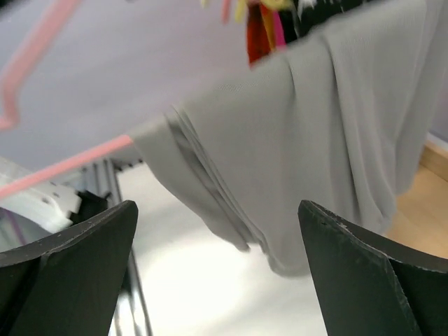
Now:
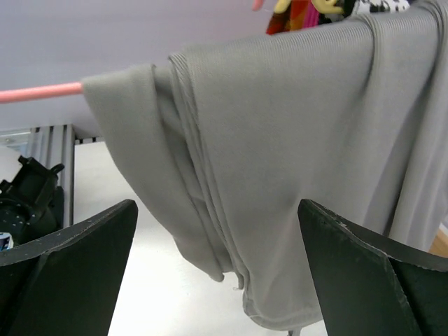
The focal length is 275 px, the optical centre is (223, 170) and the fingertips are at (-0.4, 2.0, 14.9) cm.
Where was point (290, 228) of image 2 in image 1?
[281, 194]
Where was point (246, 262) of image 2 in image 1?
[258, 226]
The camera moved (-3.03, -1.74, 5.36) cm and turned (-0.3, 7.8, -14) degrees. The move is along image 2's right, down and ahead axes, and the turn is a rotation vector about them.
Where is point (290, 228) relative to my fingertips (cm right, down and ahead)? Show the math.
In image 1: (281, 194)
Lens distortion: small
With the camera's turn undone = (281, 194) rotated by (0.3, -7.8, 14) degrees = (236, 201)
Shift in x = 236 - 290 = -54 px
Pixels from centre = 236 - 223 = 13 px
Depth = (focal length * move right - pixels from centre * move ahead) / shift = (275 * (-3.03) - 13 * 5.36) / (-54) = (-833.25 - 69.68) / (-54) = -902.93 / (-54) = 16.7 cm
Right of the camera = (x - centre x) * depth / focal length = (290 - 223) * 16.7 / 275 = 4.1 cm
Down from the camera = (y - centre y) * depth / focal length = (228 - 170) * 16.7 / 275 = 3.5 cm
Offset = (right, down, depth) - fingertips = (4.1, 3.5, 16.7) - (-0.4, 2.0, 14.9) = (4.5, 1.5, 1.8) cm
Between the fingers? no
